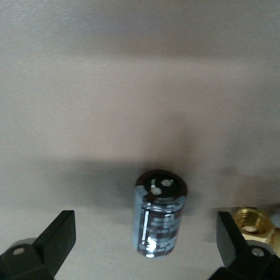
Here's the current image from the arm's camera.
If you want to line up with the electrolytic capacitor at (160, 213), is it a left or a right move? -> right
